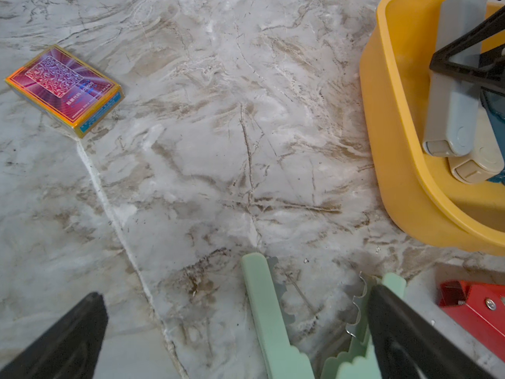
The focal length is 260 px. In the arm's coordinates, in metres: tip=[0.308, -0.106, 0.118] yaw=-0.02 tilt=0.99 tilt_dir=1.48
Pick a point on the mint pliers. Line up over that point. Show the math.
Mint pliers: pixel (265, 316)
Going straight down, the gripper lands at: (214, 308)
Error right in the image ≈ 0.034 m
Error up in the image ≈ -0.005 m
Image right, in the arm's axes = (cos(yaw), sin(yaw)) = (cos(-0.02), sin(-0.02)) = (1.000, -0.020)
Image up, in the arm's axes = (-sin(yaw), cos(yaw)) = (0.020, 1.000)
Move = error right * image right + error up * image up = 0.034 * (1.000, -0.020) + (-0.005) * (0.020, 1.000) = (0.034, -0.006) m
Target = tip + move = (0.308, -0.106) + (0.034, -0.006) = (0.342, -0.112) m
Distance to move = sqrt(0.034^2 + (-0.006)^2) = 0.035 m
Lined up before moving (within 0.02 m)? 0.035 >= 0.02, so no
